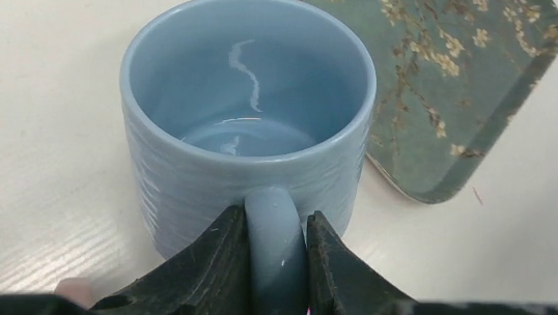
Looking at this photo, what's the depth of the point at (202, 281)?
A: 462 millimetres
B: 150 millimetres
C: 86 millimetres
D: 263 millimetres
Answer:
C: 86 millimetres
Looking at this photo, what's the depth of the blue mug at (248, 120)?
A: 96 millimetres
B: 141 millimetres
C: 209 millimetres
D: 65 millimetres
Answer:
C: 209 millimetres
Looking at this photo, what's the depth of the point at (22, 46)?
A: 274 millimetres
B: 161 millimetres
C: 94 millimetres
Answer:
A: 274 millimetres
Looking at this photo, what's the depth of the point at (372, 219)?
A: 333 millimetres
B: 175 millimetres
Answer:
A: 333 millimetres
